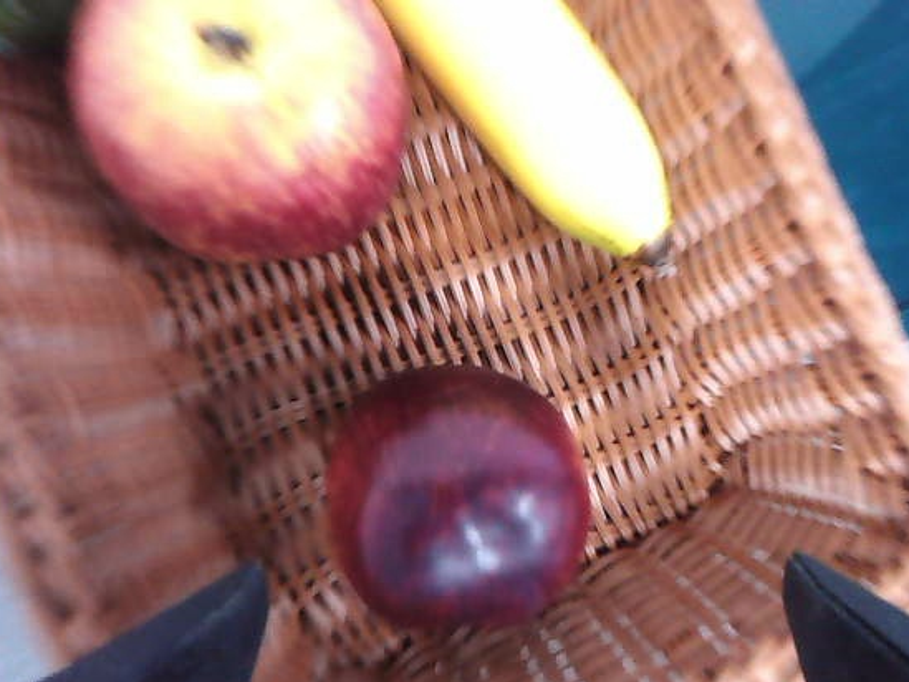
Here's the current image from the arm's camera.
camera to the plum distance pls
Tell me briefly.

15.3 cm or so.

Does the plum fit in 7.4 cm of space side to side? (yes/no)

yes

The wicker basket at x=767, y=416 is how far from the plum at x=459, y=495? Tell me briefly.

About 9.8 cm.

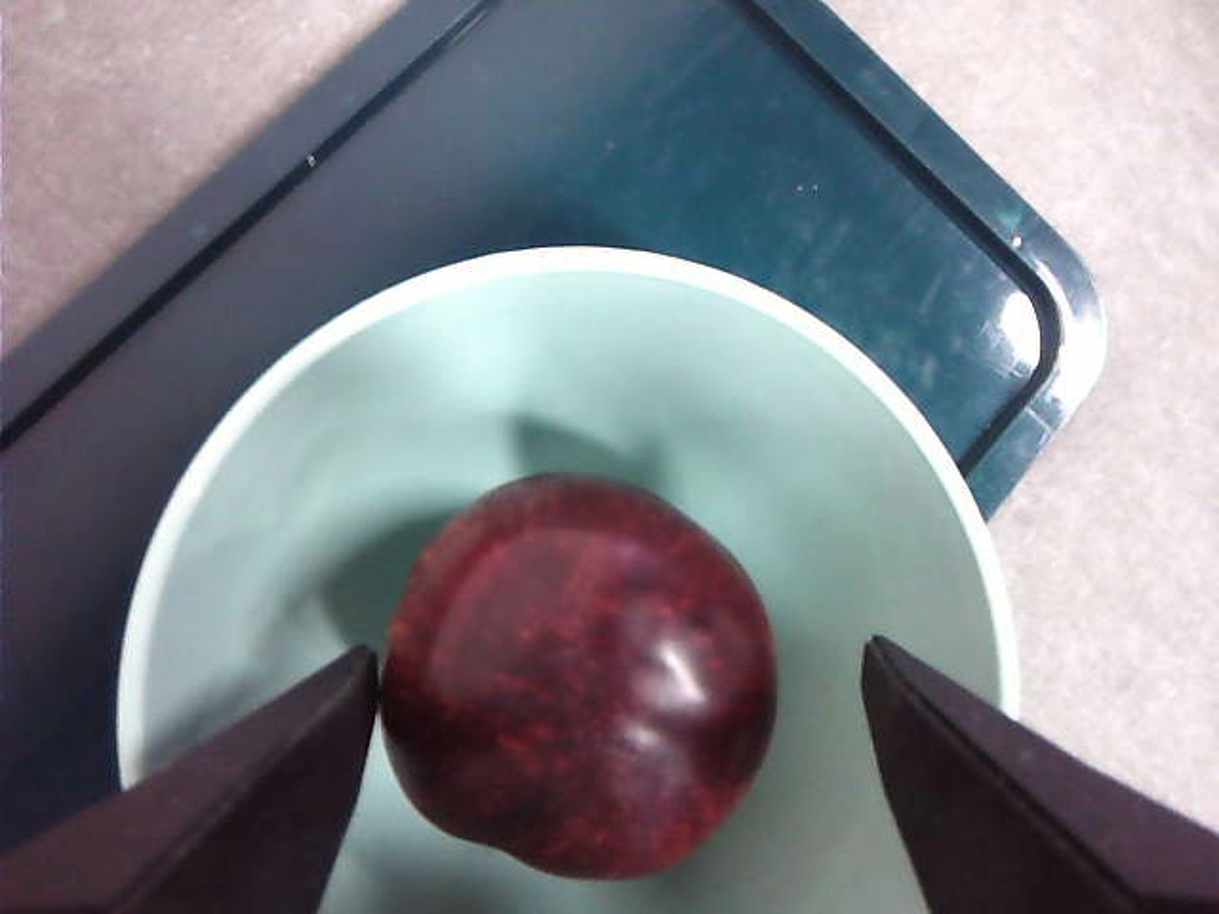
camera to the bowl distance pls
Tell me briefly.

13.7 cm or so.

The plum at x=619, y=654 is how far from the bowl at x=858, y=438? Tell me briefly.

About 5.4 cm.

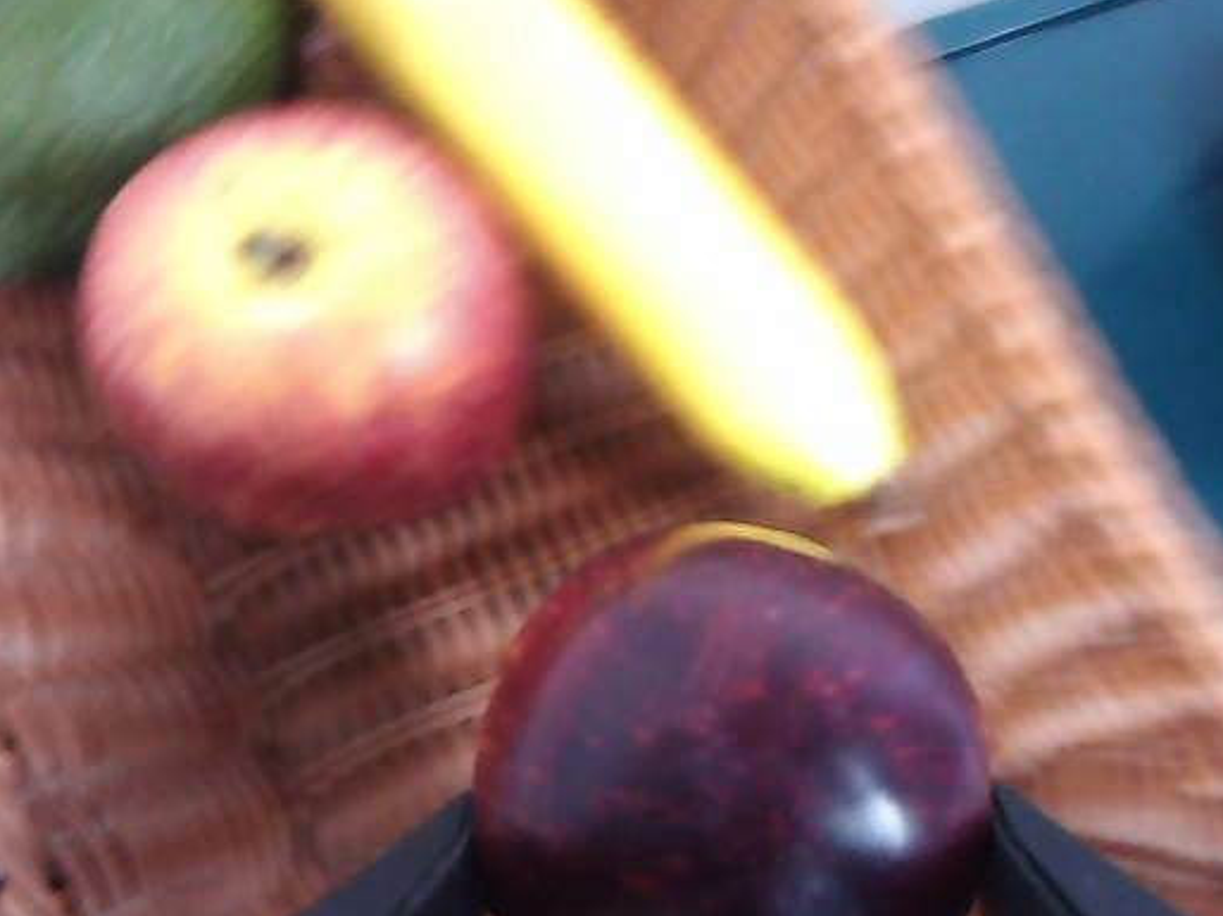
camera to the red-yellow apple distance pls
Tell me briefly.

16.1 cm or so.

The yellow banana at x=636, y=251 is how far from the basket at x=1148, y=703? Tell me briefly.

About 12.2 cm.

